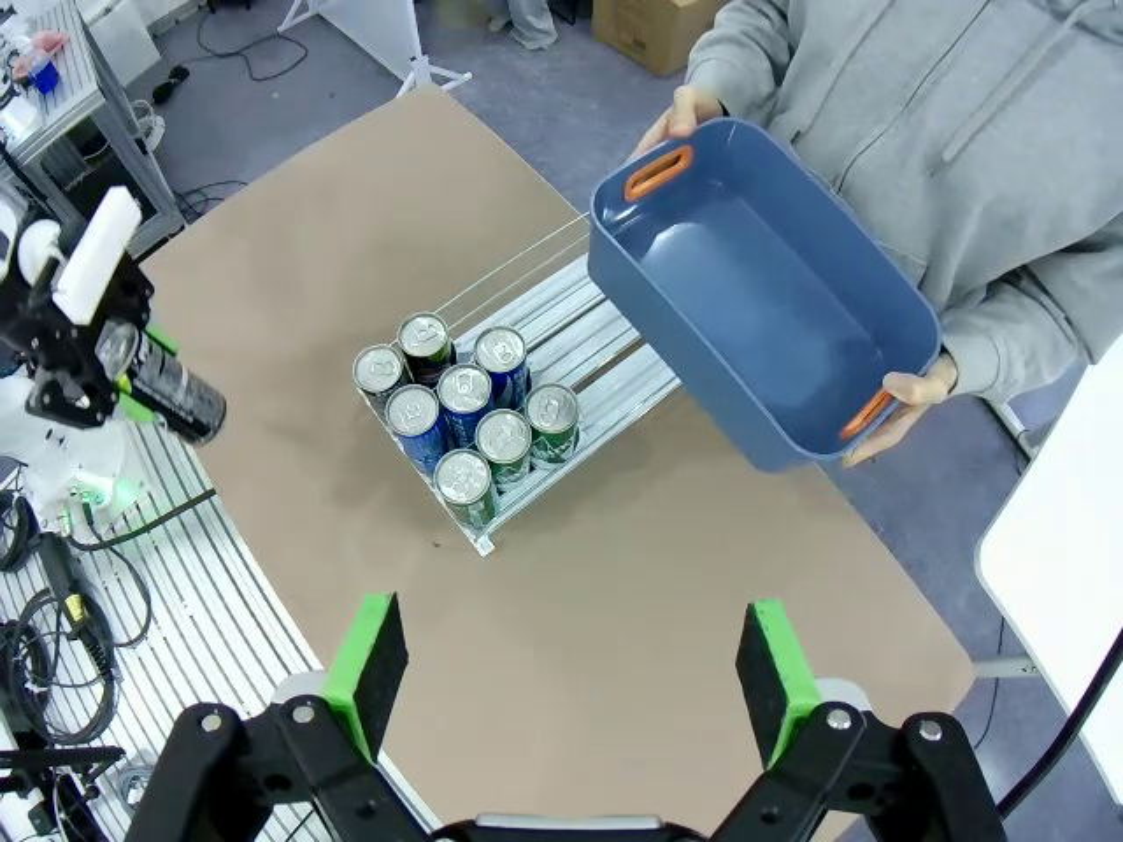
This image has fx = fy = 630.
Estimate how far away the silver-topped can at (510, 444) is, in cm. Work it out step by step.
Physical size ~ 4.6 cm
Edges: (485, 457), (531, 434)
Size in pixels = sqrt((531 - 485)**2 + (457 - 434)**2) = 51 px
Distance from the camera = focal length * physical size / size in pixels = 630 * 4.6 / 51 = 56.8 cm
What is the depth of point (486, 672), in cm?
64.3
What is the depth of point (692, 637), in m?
0.66
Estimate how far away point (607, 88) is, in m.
2.05
